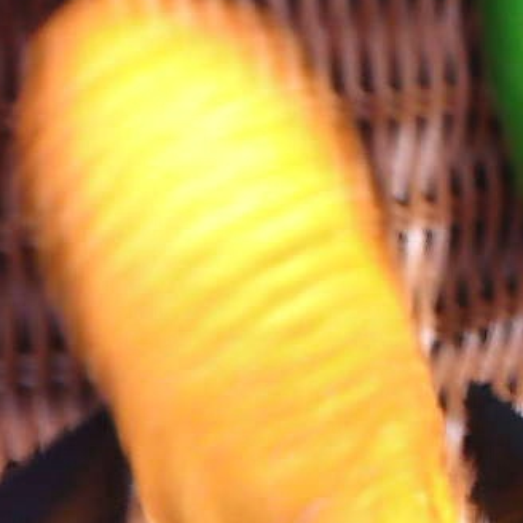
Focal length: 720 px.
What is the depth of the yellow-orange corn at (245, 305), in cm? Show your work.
Physical span ~ 4.4 cm
Opposite edges: (82, 358), (389, 260)
Span in the image = sqrt((389 - 82)**2 + (358 - 260)**2) = 322 px
Distance = focal length * physical span / span in the image = 720 * 4.4 / 322 = 9.8 cm
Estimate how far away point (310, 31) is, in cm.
12.8
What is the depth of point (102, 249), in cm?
9.0
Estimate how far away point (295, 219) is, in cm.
9.3
